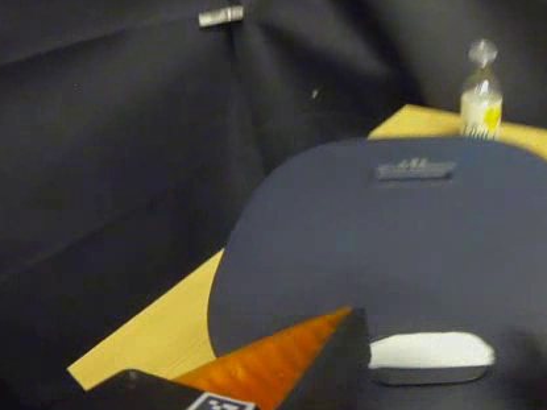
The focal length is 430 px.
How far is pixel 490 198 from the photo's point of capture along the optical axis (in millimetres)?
239

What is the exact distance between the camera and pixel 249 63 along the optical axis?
92.2 centimetres

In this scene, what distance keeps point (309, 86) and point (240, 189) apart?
0.333 metres

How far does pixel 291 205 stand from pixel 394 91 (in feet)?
2.023

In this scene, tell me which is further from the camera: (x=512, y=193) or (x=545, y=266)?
(x=512, y=193)

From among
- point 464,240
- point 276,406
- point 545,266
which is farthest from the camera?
point 464,240

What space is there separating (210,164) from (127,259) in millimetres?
315

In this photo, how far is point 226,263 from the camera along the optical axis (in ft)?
0.812

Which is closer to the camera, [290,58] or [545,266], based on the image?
[545,266]

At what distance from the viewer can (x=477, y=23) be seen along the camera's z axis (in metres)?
0.603

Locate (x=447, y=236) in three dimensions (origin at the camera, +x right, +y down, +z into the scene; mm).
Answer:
(96, 22, 223)

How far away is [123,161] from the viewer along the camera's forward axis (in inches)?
32.15

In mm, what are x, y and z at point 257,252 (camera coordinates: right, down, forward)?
(-11, 31, 250)

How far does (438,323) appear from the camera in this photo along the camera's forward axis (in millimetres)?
179

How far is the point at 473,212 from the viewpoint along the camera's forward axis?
0.762ft

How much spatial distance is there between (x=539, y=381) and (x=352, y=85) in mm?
811

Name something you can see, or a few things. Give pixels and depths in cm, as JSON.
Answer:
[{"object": "rice cooker", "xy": [415, 253], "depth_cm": 21.9}]

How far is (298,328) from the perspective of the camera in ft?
0.474
